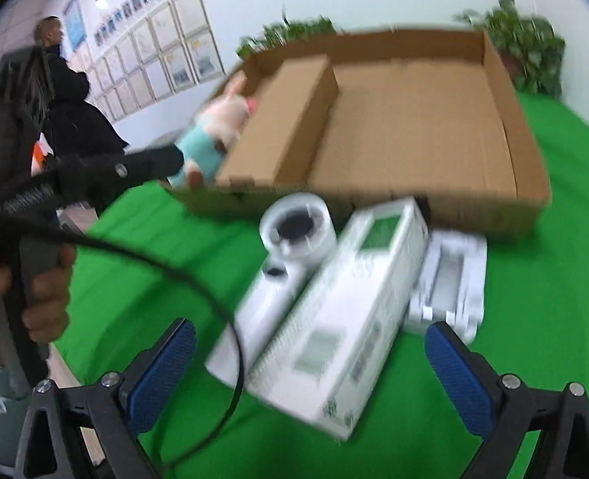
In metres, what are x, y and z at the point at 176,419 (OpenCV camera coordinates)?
(-0.108, 0.160, 0.191)

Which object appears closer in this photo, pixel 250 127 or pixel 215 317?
pixel 215 317

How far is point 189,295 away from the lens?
30.0cm

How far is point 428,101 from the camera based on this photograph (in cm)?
34.6

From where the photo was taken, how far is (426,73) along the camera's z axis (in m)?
0.377

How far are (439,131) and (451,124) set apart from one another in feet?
0.076

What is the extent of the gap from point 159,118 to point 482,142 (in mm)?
2395

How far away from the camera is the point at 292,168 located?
1.042 ft

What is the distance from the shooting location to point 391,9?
87.6 centimetres

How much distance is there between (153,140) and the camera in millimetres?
2221

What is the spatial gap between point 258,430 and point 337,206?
8.34 inches

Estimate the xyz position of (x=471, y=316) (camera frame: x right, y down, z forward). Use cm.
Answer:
(12.6, 5.5, 16.2)

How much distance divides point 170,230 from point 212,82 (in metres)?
1.595

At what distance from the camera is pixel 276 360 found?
0.161 meters

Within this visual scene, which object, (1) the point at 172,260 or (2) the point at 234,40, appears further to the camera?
(2) the point at 234,40

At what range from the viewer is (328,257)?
0.750 feet

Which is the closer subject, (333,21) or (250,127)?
(250,127)

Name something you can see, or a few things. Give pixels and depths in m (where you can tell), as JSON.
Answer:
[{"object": "person", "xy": [63, 102]}, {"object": "plush pig", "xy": [214, 133], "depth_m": 0.336}, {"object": "white handheld fan", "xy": [290, 262], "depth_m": 0.230}, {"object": "closed brown carton", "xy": [290, 120], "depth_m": 0.330}, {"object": "black cable", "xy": [186, 277]}, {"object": "shallow cardboard box", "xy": [526, 146], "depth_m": 0.212}]
